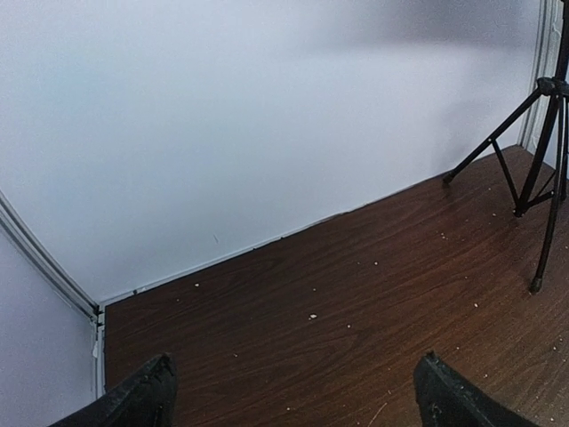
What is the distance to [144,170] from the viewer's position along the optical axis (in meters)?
0.404

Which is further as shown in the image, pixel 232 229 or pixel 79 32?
pixel 232 229

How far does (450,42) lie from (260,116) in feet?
1.274

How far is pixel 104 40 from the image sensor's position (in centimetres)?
27.7

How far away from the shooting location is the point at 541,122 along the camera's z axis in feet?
2.017

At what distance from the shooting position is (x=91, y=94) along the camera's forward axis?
30.9 cm

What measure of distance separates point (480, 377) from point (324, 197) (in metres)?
0.399

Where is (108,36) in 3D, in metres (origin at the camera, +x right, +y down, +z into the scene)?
(-0.232, -0.233, 0.275)

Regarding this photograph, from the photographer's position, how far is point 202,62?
0.346 meters

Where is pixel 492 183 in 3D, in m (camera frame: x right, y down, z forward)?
(0.454, -0.087, 0.573)

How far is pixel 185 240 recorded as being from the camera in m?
0.501

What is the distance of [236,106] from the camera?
40.0 centimetres

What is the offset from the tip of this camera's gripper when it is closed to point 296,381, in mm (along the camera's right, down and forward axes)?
(4, 157, 263)

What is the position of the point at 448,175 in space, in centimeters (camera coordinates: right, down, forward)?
(33.6, -10.0, 58.2)

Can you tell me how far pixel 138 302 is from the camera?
487 mm

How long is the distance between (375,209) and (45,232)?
61.0 cm

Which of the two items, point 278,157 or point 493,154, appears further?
point 493,154

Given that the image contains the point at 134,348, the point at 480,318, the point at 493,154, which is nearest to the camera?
the point at 480,318

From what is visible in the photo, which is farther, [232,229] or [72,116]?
[232,229]

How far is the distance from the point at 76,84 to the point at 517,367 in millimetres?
705

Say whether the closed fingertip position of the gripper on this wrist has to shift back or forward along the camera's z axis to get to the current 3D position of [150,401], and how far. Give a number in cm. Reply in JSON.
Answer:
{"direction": "back", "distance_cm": 1.9}

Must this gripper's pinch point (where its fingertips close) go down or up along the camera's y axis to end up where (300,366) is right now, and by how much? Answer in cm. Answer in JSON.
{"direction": "down", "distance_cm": 14.1}

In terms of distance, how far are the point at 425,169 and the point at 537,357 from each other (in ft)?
1.442

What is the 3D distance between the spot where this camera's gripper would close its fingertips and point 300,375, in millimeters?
307

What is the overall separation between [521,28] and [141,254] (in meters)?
0.960

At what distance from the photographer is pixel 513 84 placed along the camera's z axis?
0.554m

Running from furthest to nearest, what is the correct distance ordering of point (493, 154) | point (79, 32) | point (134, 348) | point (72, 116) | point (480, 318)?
point (493, 154)
point (134, 348)
point (480, 318)
point (72, 116)
point (79, 32)
